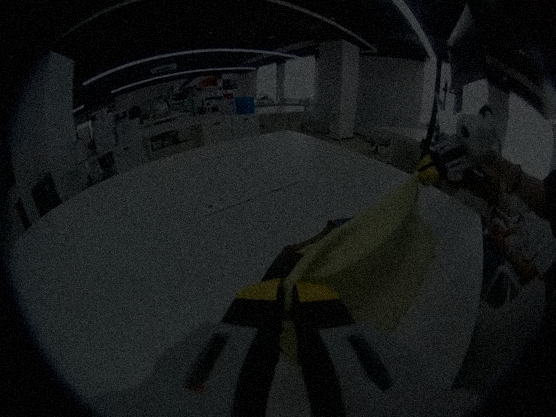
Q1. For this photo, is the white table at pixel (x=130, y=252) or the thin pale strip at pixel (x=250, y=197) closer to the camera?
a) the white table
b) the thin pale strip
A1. a

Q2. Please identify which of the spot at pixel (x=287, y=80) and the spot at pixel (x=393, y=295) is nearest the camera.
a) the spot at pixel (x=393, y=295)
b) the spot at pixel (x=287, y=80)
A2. a

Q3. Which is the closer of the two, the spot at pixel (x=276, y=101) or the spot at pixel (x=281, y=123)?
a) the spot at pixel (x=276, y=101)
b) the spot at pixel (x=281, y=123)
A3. b

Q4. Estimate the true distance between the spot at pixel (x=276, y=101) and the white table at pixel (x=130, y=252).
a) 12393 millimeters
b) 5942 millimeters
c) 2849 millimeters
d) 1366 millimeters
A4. b

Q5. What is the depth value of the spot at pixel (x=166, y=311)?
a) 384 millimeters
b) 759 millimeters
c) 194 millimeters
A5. c

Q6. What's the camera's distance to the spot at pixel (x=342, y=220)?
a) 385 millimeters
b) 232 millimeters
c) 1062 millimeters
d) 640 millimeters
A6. a

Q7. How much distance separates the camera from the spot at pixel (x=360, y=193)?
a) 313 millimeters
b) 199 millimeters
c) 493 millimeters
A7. c

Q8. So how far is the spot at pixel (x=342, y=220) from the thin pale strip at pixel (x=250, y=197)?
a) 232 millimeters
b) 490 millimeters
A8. a

